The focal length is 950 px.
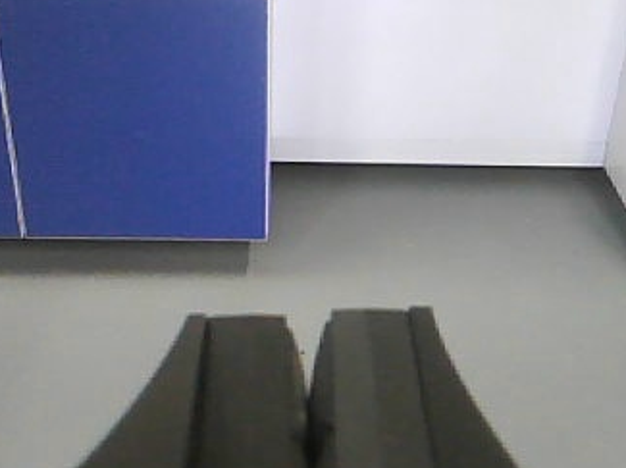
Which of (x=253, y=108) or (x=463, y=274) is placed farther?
(x=463, y=274)

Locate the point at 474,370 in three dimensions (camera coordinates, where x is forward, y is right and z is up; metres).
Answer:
(1.428, 0.238, -0.200)

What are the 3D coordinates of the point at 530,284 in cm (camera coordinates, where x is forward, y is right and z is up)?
(160.1, 36.2, -8.2)

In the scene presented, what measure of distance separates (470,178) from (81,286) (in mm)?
775

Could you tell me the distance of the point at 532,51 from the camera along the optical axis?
68.00 inches

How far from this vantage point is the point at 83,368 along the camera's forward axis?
4.575 ft

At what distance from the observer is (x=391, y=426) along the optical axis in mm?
94

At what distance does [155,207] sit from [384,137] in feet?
1.725

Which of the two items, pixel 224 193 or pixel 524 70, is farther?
pixel 524 70

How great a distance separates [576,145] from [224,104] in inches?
30.64

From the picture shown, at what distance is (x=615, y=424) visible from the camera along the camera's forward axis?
52.92 inches

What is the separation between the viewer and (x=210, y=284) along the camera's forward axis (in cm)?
156.8

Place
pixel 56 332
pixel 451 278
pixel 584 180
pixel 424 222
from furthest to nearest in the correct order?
pixel 584 180, pixel 424 222, pixel 451 278, pixel 56 332

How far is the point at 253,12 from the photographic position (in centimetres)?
131.8

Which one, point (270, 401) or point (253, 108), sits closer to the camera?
point (270, 401)

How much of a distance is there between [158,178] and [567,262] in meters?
0.711

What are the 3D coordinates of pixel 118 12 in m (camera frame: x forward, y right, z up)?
(1.313, -0.273, 0.311)

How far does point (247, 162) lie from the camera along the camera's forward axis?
4.795ft

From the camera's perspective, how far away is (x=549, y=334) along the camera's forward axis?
1499 mm

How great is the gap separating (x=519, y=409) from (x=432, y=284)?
29.4cm

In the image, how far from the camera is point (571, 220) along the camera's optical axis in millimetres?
1759

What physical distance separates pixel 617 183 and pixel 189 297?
0.828 meters

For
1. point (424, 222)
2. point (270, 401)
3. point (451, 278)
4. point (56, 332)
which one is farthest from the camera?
point (424, 222)
